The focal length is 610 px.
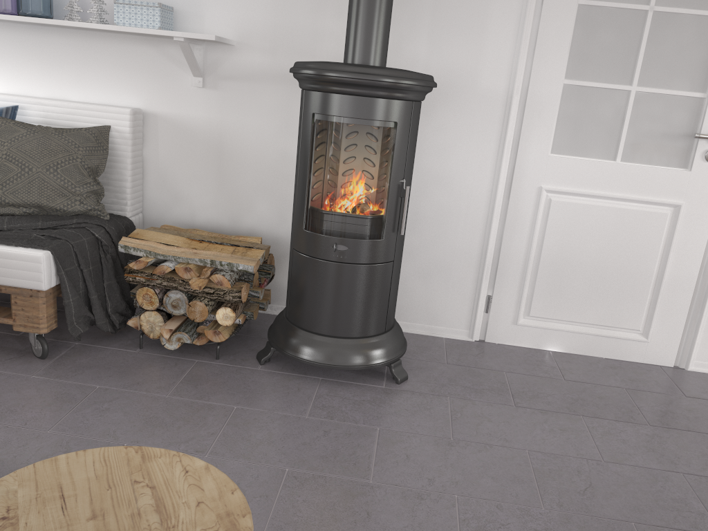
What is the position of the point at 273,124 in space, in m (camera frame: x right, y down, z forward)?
(-0.36, -0.64, 2.78)

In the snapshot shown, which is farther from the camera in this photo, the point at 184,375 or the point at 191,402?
the point at 184,375

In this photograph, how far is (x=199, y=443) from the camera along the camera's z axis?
1.91m

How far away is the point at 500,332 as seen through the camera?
293cm

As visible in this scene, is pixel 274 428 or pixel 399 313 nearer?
pixel 274 428

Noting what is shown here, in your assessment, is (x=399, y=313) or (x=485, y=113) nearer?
(x=485, y=113)

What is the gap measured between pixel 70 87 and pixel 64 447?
176 centimetres

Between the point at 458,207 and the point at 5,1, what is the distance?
1084 centimetres

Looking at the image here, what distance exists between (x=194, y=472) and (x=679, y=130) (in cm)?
248

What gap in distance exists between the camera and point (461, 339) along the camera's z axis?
116 inches

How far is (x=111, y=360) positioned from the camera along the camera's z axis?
239cm

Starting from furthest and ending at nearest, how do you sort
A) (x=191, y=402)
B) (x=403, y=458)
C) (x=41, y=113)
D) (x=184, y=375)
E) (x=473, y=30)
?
(x=41, y=113) > (x=473, y=30) > (x=184, y=375) > (x=191, y=402) > (x=403, y=458)

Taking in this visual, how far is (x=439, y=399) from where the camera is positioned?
2.35m

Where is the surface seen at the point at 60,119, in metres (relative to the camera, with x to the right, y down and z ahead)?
(-1.32, -0.65, 2.75)

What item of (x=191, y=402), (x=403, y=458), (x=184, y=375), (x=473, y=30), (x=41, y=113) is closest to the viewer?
(x=403, y=458)

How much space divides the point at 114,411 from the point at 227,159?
4.22 feet

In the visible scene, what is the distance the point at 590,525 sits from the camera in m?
1.72

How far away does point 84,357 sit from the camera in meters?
2.38

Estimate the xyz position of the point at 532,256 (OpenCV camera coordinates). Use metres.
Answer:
(0.81, -0.04, 2.81)

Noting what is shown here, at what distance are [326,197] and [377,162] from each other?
8.8 inches

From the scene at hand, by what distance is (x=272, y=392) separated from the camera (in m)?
2.27

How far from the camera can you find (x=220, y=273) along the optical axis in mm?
2362

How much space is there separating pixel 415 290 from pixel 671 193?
1196 millimetres
